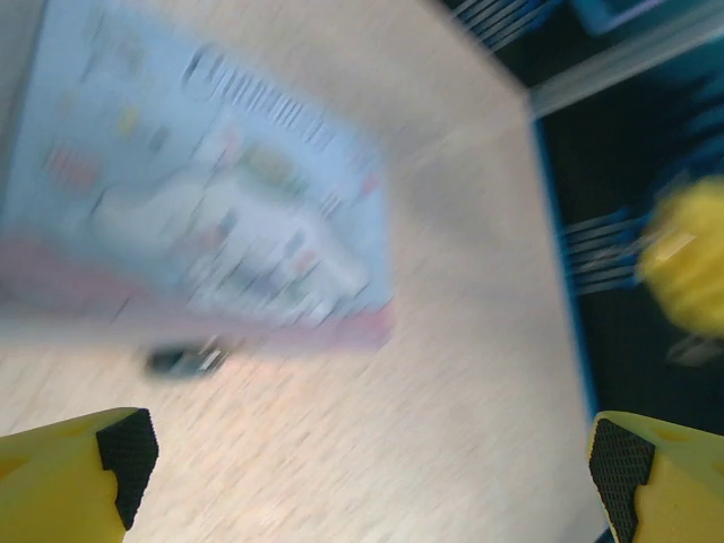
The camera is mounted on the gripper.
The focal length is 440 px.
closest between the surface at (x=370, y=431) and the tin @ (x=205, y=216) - the tin @ (x=205, y=216)
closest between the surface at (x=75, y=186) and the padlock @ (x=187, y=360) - the surface at (x=75, y=186)
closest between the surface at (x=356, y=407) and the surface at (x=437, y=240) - the surface at (x=356, y=407)
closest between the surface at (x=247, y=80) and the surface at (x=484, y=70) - the surface at (x=247, y=80)
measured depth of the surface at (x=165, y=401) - 0.217 m
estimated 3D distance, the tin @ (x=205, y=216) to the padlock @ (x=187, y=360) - 0.077 m
